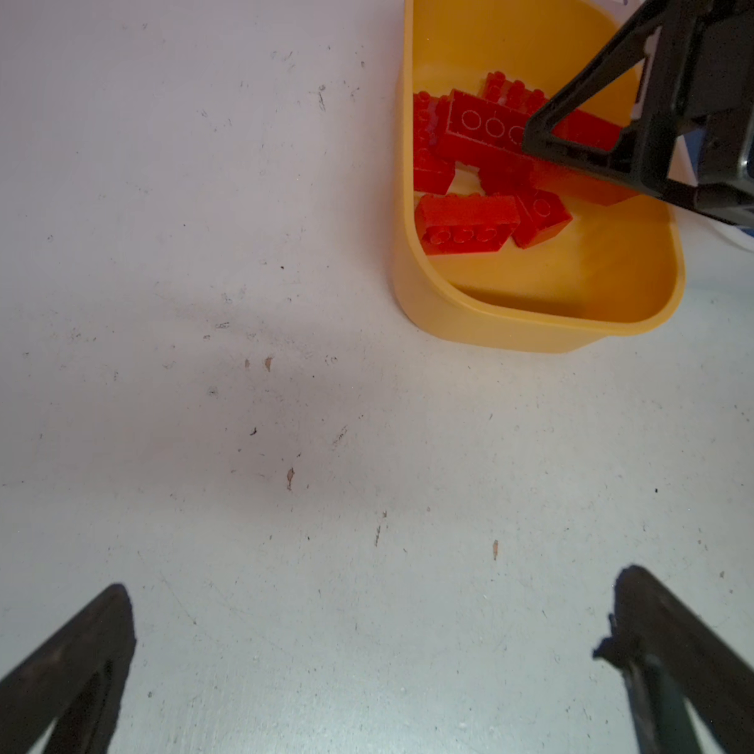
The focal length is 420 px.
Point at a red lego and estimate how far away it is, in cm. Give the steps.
Pixel: (461, 224)
Edges: (468, 196), (468, 252)
Span in pixels = 252 − 196 = 56 px
Real span ≈ 3.6 cm
Distance = focal length × real span / span in pixels = 420 × 3.6 / 56 = 27.0 cm
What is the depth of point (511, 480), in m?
0.25
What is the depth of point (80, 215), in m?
0.26
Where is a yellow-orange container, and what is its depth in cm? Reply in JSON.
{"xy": [595, 284], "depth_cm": 29.1}
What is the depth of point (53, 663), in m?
0.07
